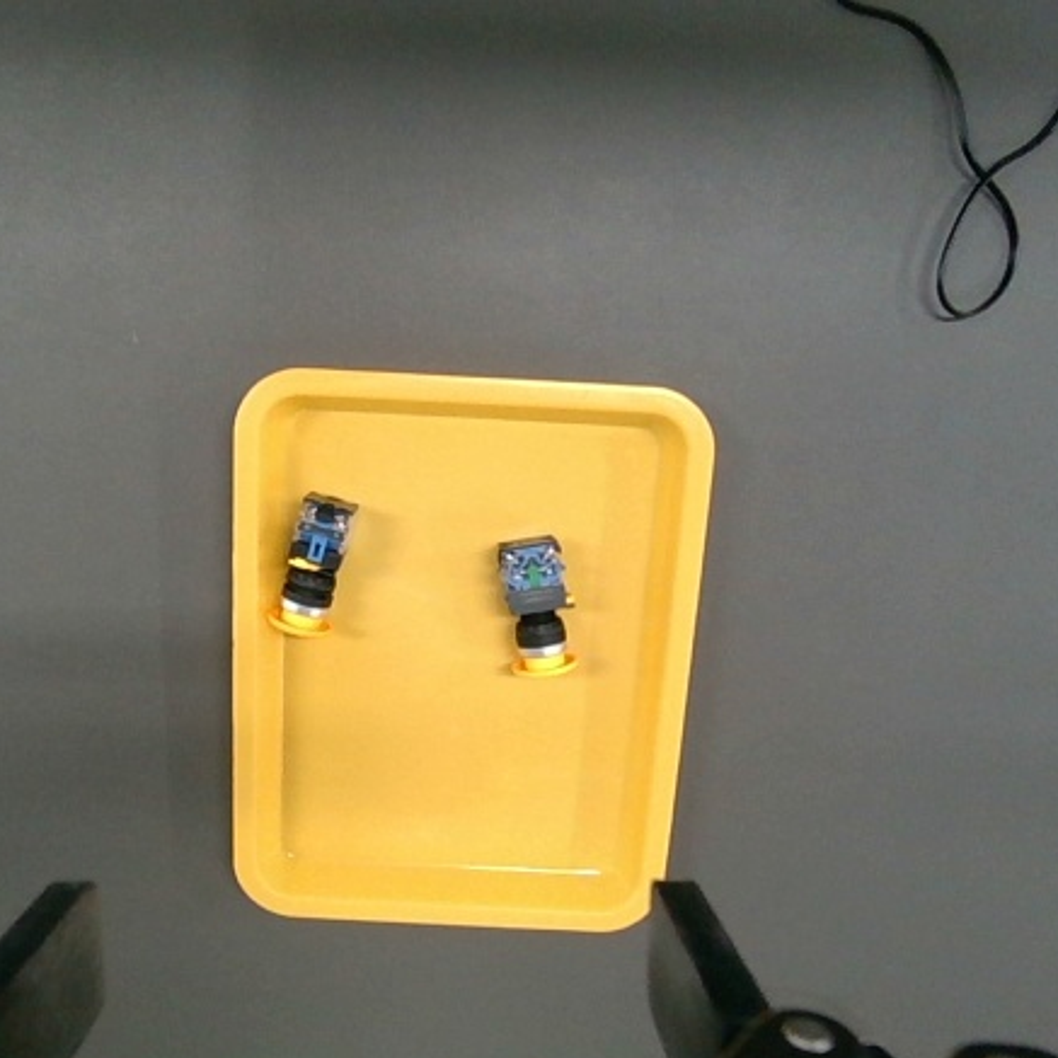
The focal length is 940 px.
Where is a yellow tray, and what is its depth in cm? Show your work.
Pixel: (420, 785)
Edge pixels: (450, 923), (477, 379)
Size in the image = √((477 − 450)² + (923 − 379)²) = 545 px
Physical size ≈ 33.2 cm
Distance from the camera = focal length × physical size / size in the image = 940 × 33.2 / 545 = 57.3 cm
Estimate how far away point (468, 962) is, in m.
0.619
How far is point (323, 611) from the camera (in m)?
0.536
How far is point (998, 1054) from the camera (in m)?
0.100
